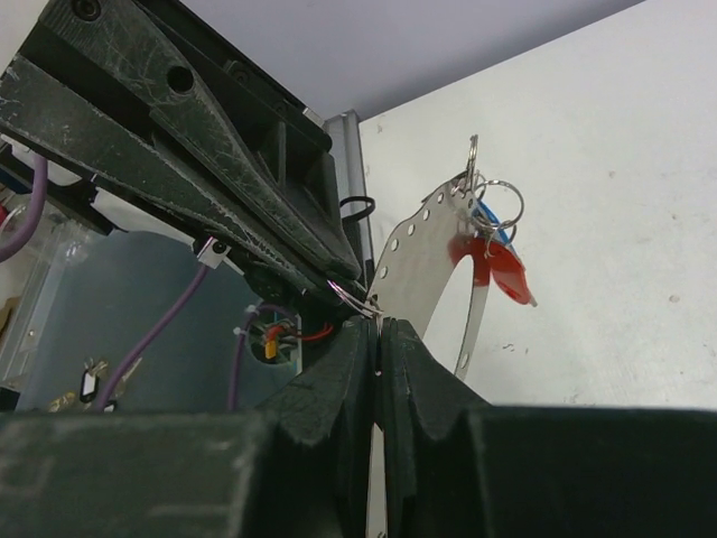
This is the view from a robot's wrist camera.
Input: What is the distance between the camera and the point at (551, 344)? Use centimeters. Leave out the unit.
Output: 37.9
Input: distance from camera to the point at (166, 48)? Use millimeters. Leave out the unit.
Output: 150
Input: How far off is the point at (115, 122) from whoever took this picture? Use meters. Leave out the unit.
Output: 0.154
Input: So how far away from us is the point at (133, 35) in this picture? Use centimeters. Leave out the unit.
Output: 14.9
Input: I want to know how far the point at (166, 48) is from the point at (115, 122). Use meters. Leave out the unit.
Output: 0.028
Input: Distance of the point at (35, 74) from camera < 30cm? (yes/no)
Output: Yes
